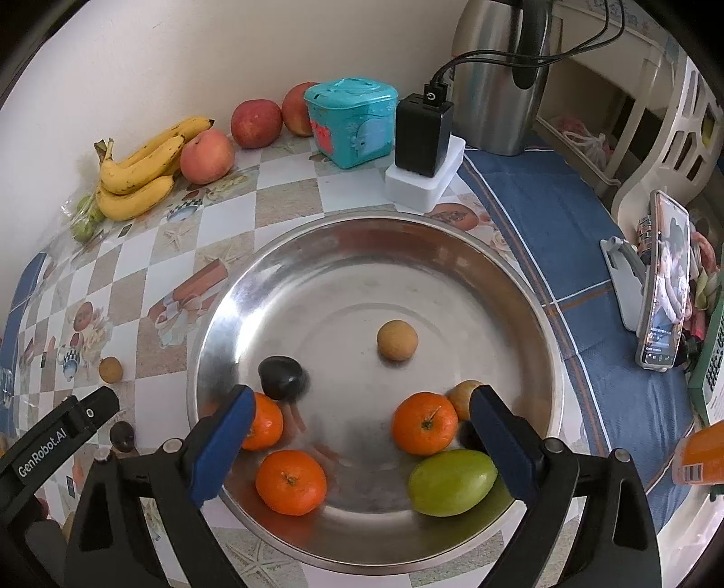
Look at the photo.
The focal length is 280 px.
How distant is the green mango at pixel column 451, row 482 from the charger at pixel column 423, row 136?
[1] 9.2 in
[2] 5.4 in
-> 1
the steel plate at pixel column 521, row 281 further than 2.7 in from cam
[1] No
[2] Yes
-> 2
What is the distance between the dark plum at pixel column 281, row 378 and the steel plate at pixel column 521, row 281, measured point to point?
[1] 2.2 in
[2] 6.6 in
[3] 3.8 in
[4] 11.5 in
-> 2
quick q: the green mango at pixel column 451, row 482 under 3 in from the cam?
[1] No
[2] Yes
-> 1
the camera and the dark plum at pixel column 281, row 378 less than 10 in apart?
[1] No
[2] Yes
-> 2
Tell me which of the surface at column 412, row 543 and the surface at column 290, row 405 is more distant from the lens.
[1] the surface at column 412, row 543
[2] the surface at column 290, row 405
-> 2
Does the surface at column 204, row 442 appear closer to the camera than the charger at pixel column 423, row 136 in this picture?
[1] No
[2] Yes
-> 2
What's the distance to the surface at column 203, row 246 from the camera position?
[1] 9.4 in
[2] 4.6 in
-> 1
